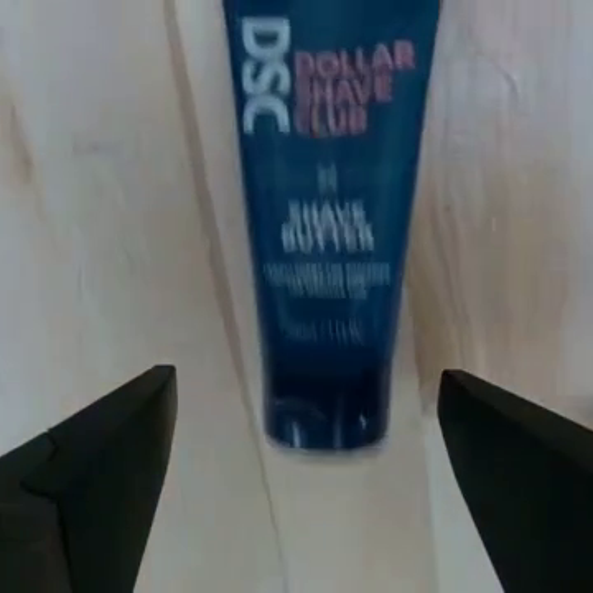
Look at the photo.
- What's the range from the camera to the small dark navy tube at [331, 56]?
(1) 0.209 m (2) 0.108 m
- (2)
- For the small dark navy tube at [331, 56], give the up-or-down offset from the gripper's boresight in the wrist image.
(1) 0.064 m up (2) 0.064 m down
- (1)
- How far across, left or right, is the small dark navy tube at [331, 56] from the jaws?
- 0.005 m right
